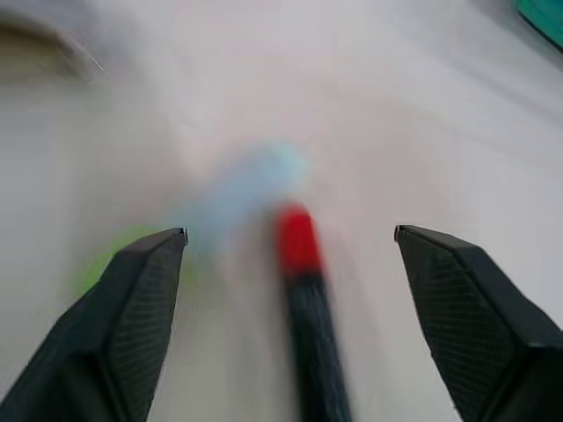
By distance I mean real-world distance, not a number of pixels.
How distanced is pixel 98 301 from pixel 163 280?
0.063 ft

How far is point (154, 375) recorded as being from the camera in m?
0.07

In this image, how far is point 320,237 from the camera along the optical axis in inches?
6.46

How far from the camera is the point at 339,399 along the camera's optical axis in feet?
0.40

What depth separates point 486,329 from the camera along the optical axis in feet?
0.20

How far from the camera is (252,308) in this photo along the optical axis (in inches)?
5.61

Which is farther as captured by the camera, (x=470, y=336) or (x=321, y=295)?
(x=321, y=295)

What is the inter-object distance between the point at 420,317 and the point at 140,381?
0.218 feet

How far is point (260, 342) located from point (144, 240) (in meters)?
0.07

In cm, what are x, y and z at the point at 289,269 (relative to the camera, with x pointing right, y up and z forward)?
(0.5, -2.5, 14.9)

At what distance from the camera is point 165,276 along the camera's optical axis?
8.2cm

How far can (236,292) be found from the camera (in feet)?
0.47

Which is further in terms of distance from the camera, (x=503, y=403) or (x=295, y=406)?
(x=295, y=406)

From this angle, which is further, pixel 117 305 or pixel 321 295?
pixel 321 295

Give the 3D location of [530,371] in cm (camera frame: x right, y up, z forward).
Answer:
(4.1, -2.6, 5.5)

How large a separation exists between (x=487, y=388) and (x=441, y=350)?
0.048ft

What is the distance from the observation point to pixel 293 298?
142 mm

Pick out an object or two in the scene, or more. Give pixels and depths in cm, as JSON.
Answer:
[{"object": "red marker", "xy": [299, 265], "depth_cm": 15.0}]
